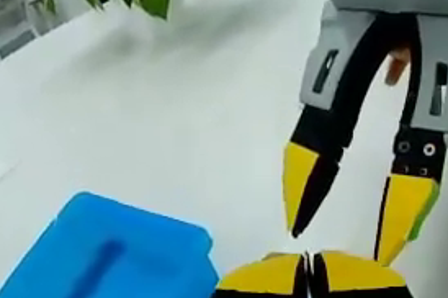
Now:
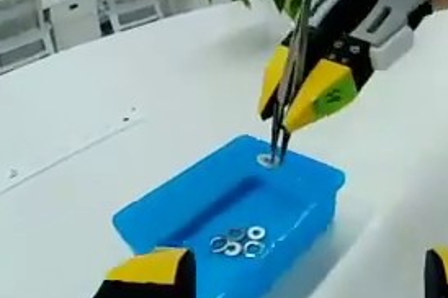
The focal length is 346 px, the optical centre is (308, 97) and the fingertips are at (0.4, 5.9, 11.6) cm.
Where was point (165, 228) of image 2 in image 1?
out of view
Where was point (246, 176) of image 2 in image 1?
[100, 243]
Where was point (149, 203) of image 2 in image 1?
out of view
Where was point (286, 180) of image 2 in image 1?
[147, 241]
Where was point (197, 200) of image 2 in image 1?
out of view
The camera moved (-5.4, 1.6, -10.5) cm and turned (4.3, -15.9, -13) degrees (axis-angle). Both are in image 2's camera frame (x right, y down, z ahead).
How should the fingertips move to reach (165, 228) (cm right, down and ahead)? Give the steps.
Same point in image 1: out of view, so can't triangulate
Estimated depth ≈ 27.4 cm
Right of the camera ≈ -12.7 cm
Down from the camera ≈ 11.6 cm
From the fingertips = (right, down, depth) − fingertips = (-12.7, 11.6, 27.4) − (0.4, 5.9, 11.6) = (-13.1, 5.7, 15.8) cm
Would closing now pinch that exact spot? no
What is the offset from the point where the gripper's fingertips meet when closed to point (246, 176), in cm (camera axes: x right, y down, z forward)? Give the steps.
Same point in image 1: (100, 243)
Lens distortion: too large to triangulate
Estimated depth ≈ 35.2 cm
Right of the camera ≈ -6.5 cm
Down from the camera ≈ 8.2 cm
From the fingertips = (right, down, depth) − fingertips = (-6.5, 8.2, 35.2) − (0.4, 5.9, 11.6) = (-6.9, 2.3, 23.6) cm
Would closing now pinch that exact spot? no
